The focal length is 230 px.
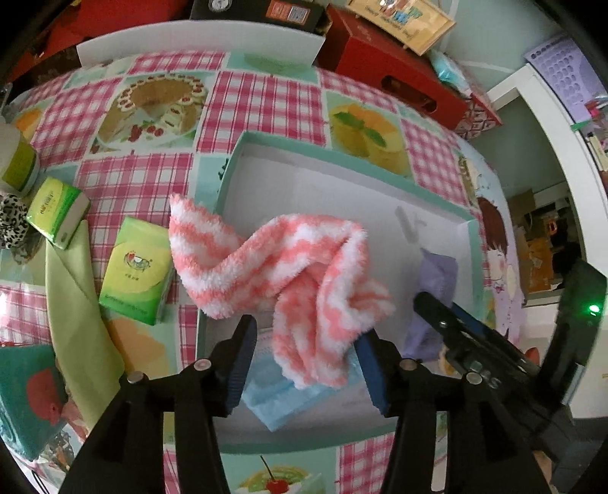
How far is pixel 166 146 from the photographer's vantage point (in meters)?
0.16

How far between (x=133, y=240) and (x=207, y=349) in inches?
3.46

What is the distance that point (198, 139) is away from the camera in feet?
0.56

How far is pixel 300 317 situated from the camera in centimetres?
13.7

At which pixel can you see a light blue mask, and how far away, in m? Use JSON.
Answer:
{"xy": [289, 399], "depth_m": 0.137}

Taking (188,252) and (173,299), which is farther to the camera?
(173,299)

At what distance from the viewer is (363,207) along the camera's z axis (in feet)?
0.69

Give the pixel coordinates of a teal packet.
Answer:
(27,399)

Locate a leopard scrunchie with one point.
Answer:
[11, 224]

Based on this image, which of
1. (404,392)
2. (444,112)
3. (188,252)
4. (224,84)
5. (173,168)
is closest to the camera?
(404,392)

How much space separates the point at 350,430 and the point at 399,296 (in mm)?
132

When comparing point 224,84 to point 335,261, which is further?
point 224,84

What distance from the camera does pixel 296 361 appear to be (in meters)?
0.14

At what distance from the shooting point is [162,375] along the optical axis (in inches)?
5.20

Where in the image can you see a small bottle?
[15,160]

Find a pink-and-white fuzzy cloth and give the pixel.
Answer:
[304,266]

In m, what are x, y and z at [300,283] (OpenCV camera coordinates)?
(-0.002, 0.013, 0.142)

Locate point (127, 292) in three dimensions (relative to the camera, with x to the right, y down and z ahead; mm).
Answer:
(-111, 20, 116)

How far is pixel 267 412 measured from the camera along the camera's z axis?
0.435ft

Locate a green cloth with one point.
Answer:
(76,304)

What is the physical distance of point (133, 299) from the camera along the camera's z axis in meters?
0.12

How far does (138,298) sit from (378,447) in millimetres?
254

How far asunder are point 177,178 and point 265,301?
0.404 feet
